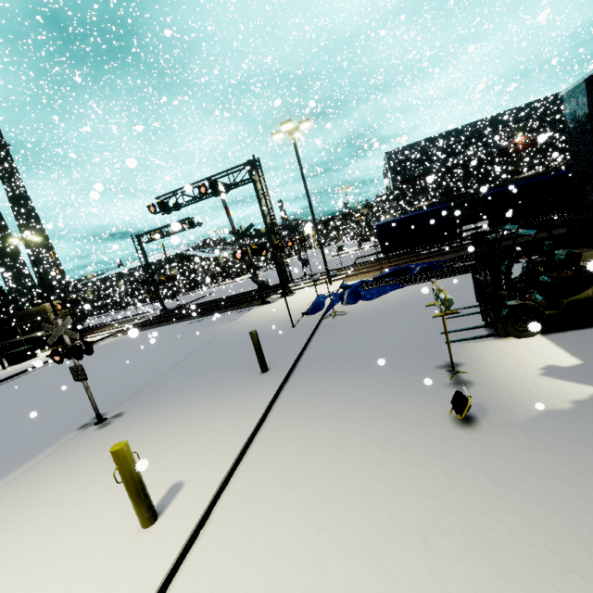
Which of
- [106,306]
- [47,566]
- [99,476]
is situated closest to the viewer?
[47,566]

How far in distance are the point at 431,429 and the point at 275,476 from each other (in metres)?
2.39

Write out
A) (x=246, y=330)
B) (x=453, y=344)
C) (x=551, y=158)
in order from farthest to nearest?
(x=551, y=158)
(x=246, y=330)
(x=453, y=344)

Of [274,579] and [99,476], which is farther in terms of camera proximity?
[99,476]

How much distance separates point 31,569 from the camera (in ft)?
12.1

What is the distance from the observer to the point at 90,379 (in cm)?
1338

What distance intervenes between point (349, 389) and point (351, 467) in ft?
6.95

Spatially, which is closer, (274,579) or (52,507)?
(274,579)

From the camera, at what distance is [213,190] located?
18.8 meters

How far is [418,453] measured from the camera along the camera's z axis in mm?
4008

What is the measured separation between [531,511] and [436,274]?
12.0 m

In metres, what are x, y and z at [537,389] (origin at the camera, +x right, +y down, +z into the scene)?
(3.74, 1.44, 4.60)

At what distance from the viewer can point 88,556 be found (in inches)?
144

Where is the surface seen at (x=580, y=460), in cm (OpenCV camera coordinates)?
(315, 182, 329)

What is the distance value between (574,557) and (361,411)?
9.95 feet

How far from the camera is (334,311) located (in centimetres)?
1214

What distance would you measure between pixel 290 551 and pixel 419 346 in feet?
17.5

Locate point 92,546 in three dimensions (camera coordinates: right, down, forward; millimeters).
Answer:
(-2612, 3193, 3791)

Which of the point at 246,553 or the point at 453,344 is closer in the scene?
the point at 246,553

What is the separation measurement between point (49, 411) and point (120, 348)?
8894 millimetres

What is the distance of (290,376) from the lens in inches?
298

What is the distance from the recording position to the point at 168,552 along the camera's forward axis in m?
3.40

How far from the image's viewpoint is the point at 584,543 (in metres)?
2.57
